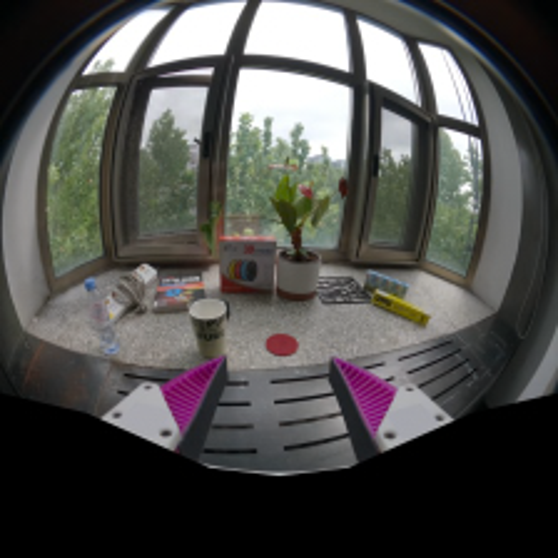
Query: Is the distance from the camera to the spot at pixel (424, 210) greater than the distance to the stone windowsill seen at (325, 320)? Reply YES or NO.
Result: YES
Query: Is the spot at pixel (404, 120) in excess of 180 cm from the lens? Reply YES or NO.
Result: NO
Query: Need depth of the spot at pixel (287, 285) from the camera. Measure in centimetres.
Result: Approximately 79.2 cm.
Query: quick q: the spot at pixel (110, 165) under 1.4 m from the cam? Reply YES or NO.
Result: YES
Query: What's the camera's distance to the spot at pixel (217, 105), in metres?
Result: 0.720 m or so.
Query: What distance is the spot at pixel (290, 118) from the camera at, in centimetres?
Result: It's roughly 87.2 cm from the lens.
